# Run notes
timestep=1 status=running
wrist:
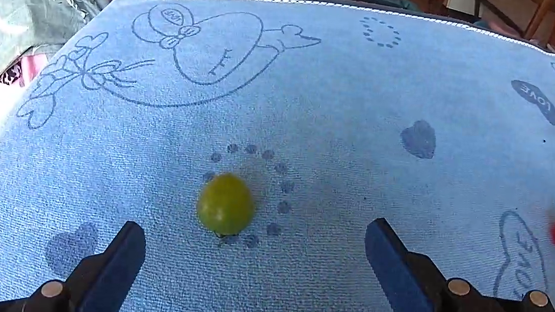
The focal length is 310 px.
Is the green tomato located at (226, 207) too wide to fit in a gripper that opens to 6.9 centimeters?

no

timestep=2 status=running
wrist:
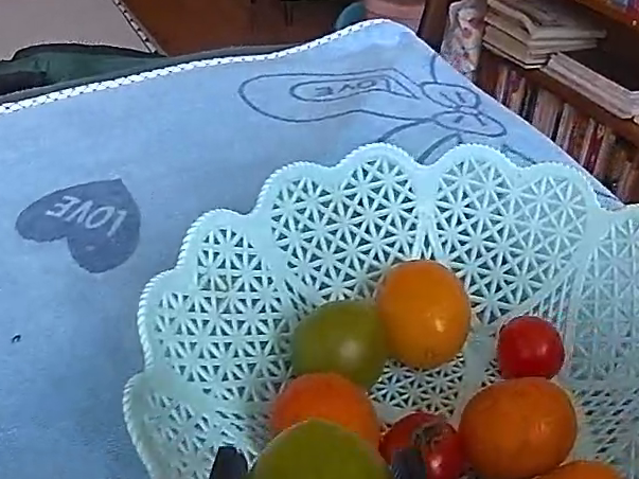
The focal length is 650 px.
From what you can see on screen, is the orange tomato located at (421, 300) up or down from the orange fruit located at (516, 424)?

up

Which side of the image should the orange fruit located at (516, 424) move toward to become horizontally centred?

left

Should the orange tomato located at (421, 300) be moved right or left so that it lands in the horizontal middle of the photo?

left

